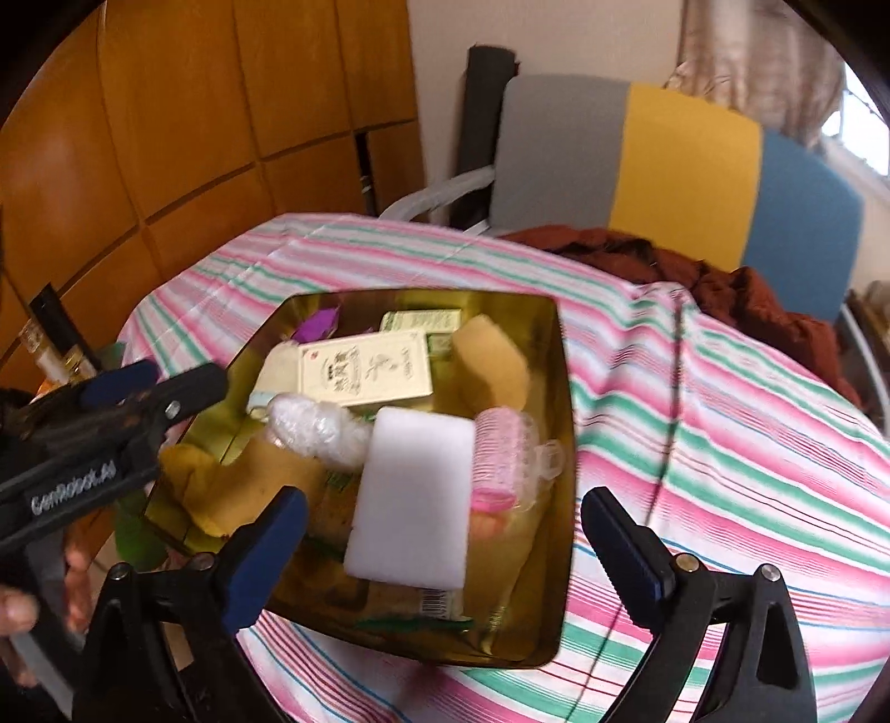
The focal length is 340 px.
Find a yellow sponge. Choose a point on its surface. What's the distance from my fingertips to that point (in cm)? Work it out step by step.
Where the fingertips would meet: pixel (446, 484), depth ≈ 12.9 cm
Yellow sponge: pixel (489, 365), depth ≈ 23.0 cm
Ahead = object depth − fingertip depth = 23.0 − 12.9 = 10.1 cm
Right of the fingertips ≈ 3.0 cm
Down from the fingertips ≈ -5.3 cm
Straight-line distance = √(ahead² + right² + down²) = √(10.1² + 3.0² + (-5.3)²) = 11.8 cm
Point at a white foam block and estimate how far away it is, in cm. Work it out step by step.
Position in the image: (412, 505)
Edges: (359, 489), (469, 507)
Apparent span = √((469 − 359)² + (507 − 489)²) = 111 px
Actual span ≈ 5.6 cm
Distance = focal length × actual span ÷ apparent span = 340 × 5.6 ÷ 111 = 17.2 cm
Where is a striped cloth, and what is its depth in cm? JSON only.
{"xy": [718, 442], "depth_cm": 22.7}
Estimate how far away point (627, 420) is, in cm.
24.6
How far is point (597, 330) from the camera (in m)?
0.329
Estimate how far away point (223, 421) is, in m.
0.256
